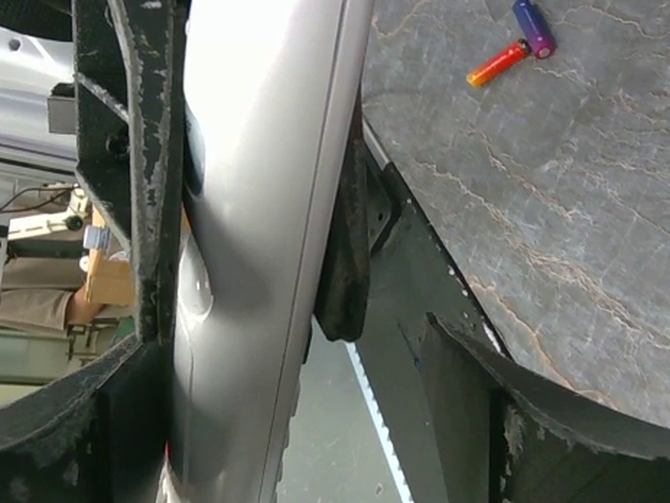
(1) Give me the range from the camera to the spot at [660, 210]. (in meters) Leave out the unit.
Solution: 0.249
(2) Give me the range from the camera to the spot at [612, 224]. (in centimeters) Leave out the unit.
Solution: 26.8
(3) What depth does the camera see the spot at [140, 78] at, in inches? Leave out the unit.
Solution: 3.3
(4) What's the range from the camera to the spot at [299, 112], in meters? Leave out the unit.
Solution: 0.069
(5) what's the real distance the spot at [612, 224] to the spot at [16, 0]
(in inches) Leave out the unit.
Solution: 10.4
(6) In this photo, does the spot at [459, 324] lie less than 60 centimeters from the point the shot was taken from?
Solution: yes
